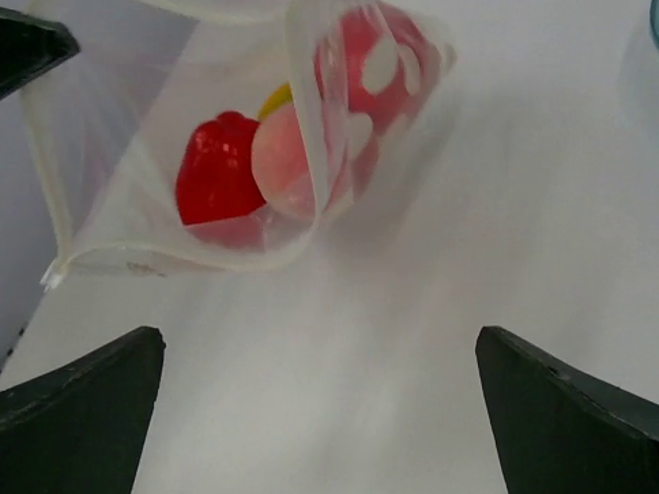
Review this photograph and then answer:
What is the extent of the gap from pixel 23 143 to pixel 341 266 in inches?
19.78

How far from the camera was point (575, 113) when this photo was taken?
438 mm

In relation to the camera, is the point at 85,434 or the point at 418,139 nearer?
the point at 85,434

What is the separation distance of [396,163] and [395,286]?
125mm

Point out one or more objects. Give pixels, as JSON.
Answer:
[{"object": "fake food", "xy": [221, 172]}]

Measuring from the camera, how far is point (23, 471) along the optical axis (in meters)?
0.080

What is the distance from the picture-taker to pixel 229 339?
50.8 cm

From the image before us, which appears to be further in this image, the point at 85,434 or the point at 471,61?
the point at 471,61

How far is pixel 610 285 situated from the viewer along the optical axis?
0.365 meters

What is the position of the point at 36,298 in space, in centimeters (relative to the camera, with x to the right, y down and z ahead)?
(-42.2, 7.4, 76.1)

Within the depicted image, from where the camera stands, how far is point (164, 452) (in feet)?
1.593

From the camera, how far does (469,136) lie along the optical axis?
0.479m

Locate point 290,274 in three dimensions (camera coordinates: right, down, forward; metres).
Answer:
(-0.037, 0.026, 0.507)

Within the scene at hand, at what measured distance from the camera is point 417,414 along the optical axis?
0.389 meters

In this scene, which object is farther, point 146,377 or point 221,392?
point 221,392

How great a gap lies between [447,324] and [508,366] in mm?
291

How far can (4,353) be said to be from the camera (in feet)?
2.424

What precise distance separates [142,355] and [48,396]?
4.0 centimetres
